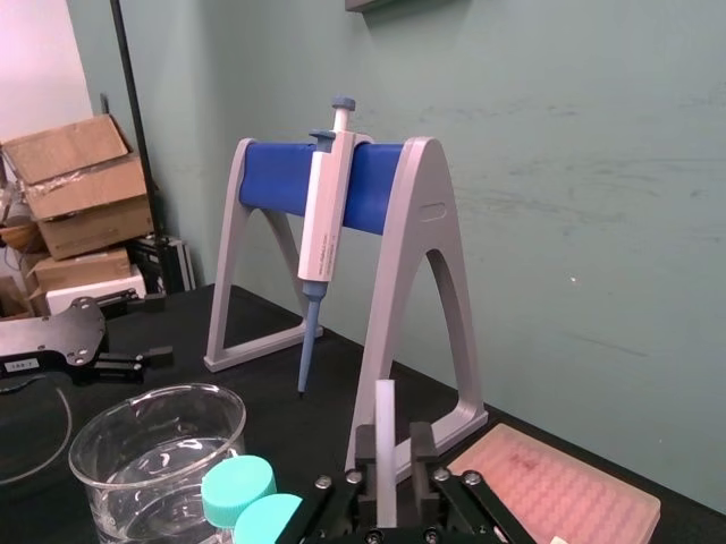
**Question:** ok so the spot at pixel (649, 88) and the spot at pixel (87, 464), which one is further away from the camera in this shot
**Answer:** the spot at pixel (649, 88)

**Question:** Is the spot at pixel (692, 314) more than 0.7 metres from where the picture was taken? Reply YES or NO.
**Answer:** NO

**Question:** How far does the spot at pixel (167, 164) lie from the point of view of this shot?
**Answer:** 1.660 metres

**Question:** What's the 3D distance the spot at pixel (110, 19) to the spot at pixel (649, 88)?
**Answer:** 1.975 metres

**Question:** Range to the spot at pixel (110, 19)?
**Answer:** 1.737 metres

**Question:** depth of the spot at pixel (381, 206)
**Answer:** 0.342 metres

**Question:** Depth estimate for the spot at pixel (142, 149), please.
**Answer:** 1.089 metres

